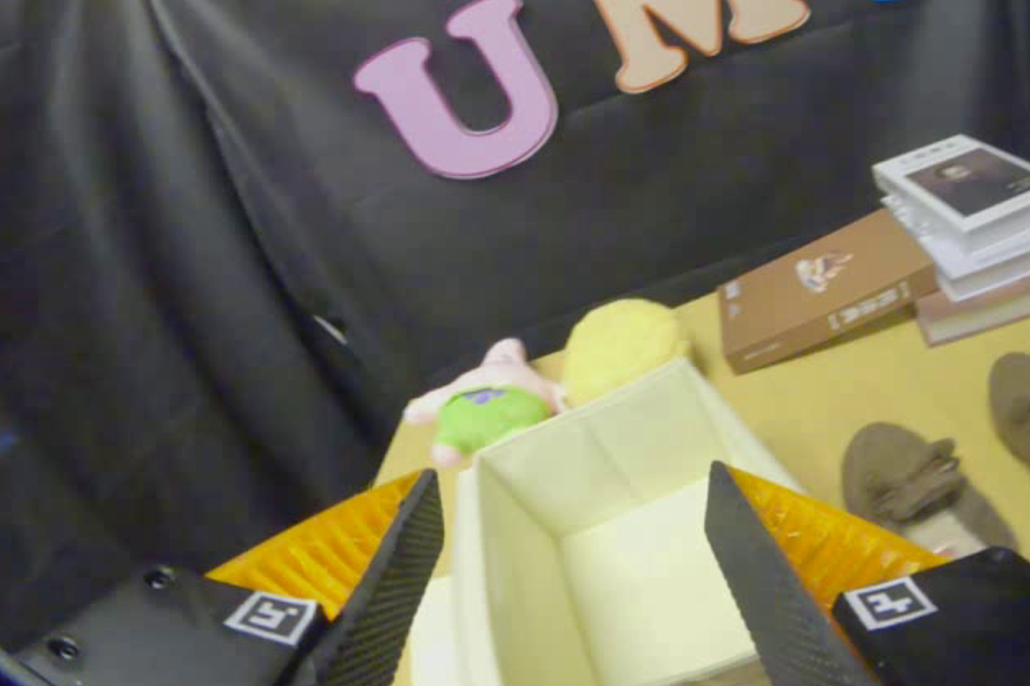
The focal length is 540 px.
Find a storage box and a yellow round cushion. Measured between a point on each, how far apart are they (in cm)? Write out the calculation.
Storage box: at (861, 275), depth ≈ 57.0 cm
Yellow round cushion: at (626, 341), depth ≈ 61.4 cm
Difference across the image ≈ 28.9 cm
Depth difference = 61.4 - 57.0 = 4.4 cm
Total distance = √(difference across the image² + depth difference²) = √(28.9² + 4.4²) = 29.2 cm
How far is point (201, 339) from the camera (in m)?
0.78
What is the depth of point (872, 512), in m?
0.33
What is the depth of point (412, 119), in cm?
85.1
